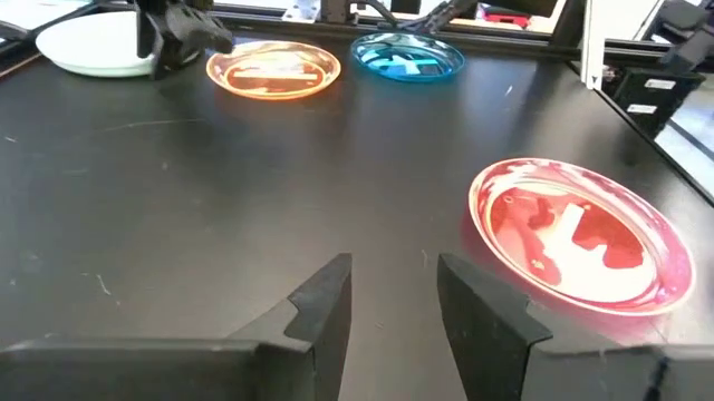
(1) Is the pink plate at pixel (571, 230) lost if only the left half of the frame is kept?
Solution: yes
(2) If this image were projected onto a see-through screen, is the pink plate at pixel (571, 230) on the right or left for viewers on the projector's side?
Solution: right
